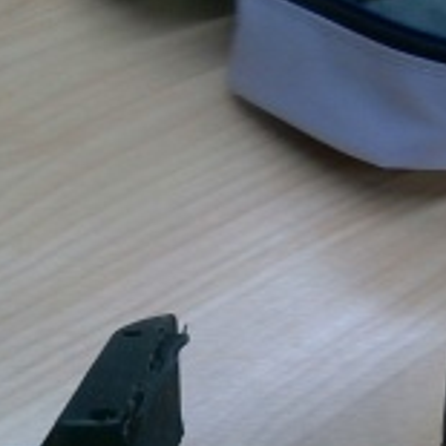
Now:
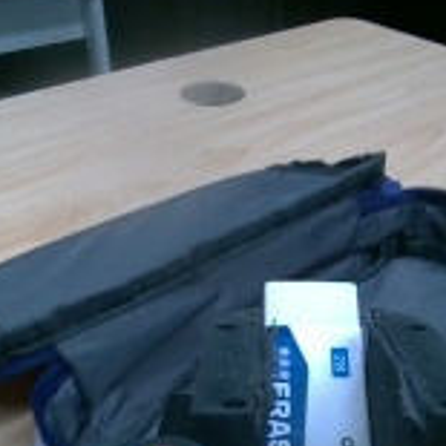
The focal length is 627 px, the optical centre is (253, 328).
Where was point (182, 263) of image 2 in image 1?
out of view
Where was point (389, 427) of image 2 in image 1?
on the gripper
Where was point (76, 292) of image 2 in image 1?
out of view
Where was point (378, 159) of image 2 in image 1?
out of view
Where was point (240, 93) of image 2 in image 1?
out of view
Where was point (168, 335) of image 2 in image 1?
out of view
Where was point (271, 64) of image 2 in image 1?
out of view
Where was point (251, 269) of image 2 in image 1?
out of view
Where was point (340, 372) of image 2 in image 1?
out of view
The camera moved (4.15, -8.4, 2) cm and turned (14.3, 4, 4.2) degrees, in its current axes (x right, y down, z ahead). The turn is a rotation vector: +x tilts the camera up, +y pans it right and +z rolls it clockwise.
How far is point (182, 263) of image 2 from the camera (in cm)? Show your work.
In image 1: out of view, so can't triangulate
Depth by eye: about 23.5 cm
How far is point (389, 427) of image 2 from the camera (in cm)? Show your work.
In image 1: it moves with the camera, so can't triangulate
Depth by eye: about 9.0 cm
